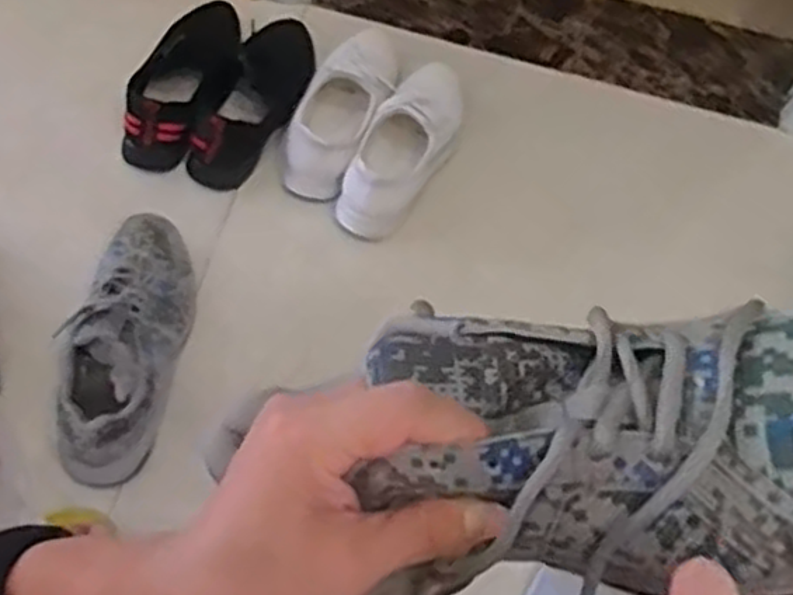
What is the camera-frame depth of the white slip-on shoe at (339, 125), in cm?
108.4
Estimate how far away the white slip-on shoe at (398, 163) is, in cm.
105.5
